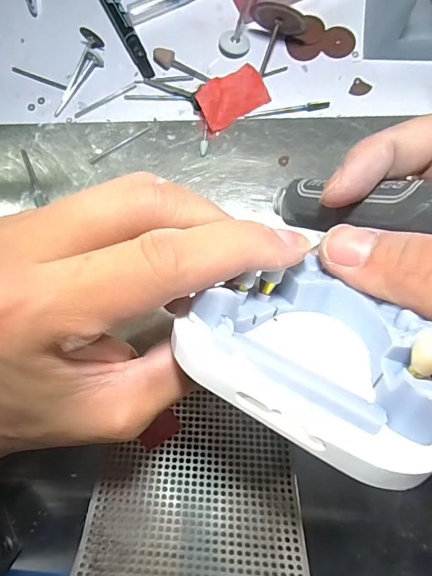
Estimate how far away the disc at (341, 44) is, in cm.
24.0
